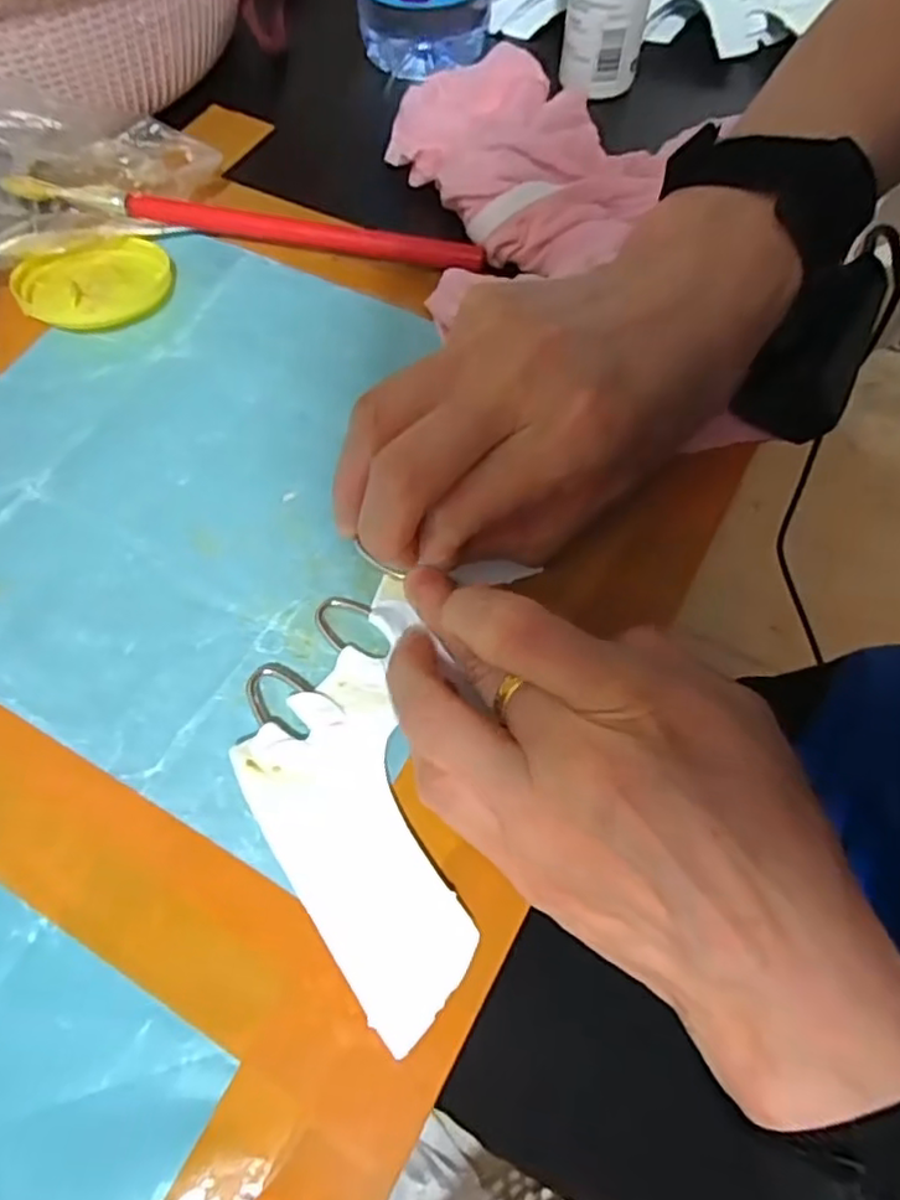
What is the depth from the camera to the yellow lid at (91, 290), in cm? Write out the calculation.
Edges: (15, 301), (174, 266)
Actual size parallel to the image plane ≈ 7.2 cm
Size in the image = √((174 − 15)² + (301 − 266)²) = 163 px
Focal length ≈ 740 px
Depth = focal length × actual size / size in the image = 740 × 7.2 / 163 = 32.7 cm
